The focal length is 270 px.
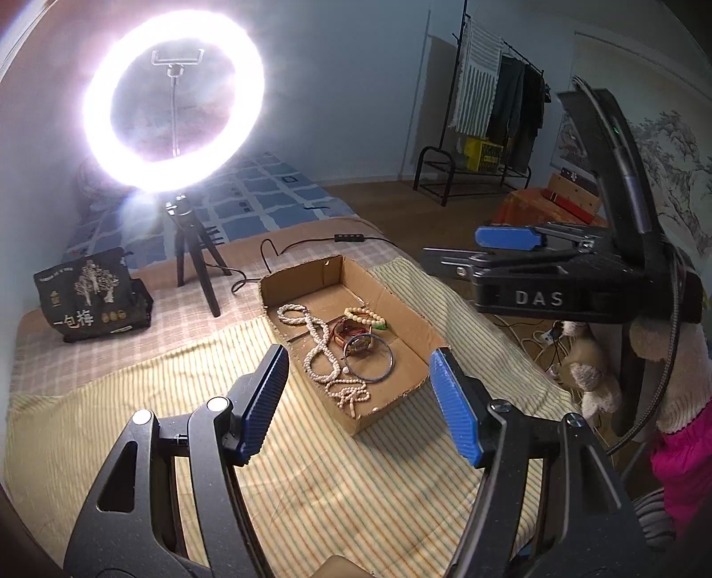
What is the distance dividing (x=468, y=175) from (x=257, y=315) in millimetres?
2605

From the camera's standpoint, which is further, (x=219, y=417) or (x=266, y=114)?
(x=266, y=114)

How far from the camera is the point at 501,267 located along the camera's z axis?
110mm

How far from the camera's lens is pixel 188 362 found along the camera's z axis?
0.329m

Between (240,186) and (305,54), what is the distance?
3.471ft

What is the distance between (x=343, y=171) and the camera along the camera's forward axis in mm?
1898

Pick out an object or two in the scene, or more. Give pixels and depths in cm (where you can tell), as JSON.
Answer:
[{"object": "black printed bag", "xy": [91, 295]}, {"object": "shallow cardboard box", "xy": [410, 319], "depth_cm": 39.2}, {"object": "blue bangle", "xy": [371, 359]}, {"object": "cream bead bracelet", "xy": [362, 315]}, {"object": "tripod", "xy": [183, 215], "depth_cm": 35.3}, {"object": "long white bead necklace", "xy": [320, 342]}]

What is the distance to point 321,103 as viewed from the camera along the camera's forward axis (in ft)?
4.864

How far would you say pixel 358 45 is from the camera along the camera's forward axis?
1.304m

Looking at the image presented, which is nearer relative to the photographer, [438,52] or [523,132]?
[438,52]

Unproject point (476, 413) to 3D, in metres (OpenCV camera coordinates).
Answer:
(0.038, 0.042, 0.075)

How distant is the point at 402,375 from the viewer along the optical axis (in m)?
0.360

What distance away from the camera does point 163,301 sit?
418 millimetres

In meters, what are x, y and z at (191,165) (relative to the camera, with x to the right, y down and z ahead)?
(-0.236, -0.165, 0.315)

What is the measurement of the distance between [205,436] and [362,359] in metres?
0.328

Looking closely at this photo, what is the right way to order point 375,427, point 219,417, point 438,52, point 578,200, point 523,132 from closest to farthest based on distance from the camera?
point 219,417 < point 375,427 < point 578,200 < point 438,52 < point 523,132

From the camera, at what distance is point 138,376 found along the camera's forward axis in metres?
0.290

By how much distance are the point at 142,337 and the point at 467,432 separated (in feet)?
1.577
